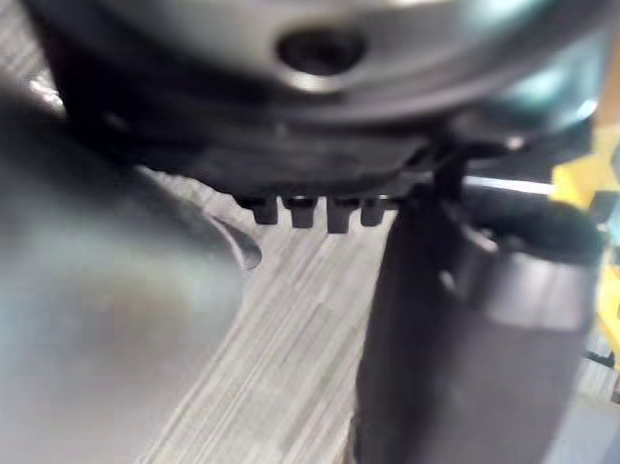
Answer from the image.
> what is distance of the surface at (240, 163) to the camera
Approx. 0.065 m.
> Give the 3D distance separating the surface at (367, 407) and the surface at (240, 163).
Approx. 0.064 m.
> What's the camera's distance to the surface at (312, 257)?
Approx. 0.679 m.
> Estimate how far from the lens the surface at (220, 174) is.
Approx. 0.071 m.
> Report the depth value at the surface at (138, 309).
Approx. 0.074 m.
